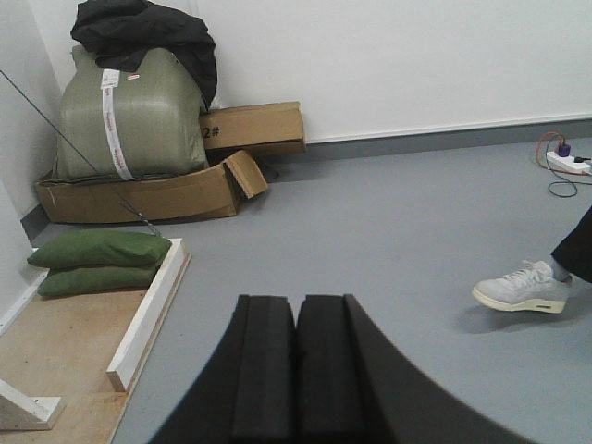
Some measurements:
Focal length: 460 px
Operator: What's the distance from my viewpoint to pixel (476, 154)? Tell me briefly.
Robot: 7.8 feet, roughly.
Operator: Could you estimate how far pixel (141, 70) is from the camera? Answer in a sentence.
Robot: That's 6.5 feet.
Operator: Work out whether pixel (366, 280) or pixel (377, 49) is the more distant one. Answer in a sentence.
Robot: The more distant is pixel (377, 49).
Operator: For this photo, is pixel (216, 158) or pixel (502, 264) closer to the camera? Answer in a sentence.
Robot: The nearer one is pixel (502, 264).
Operator: Let me know the depth of pixel (79, 249). Tell me briefly.
Robot: 5.3 feet, roughly.
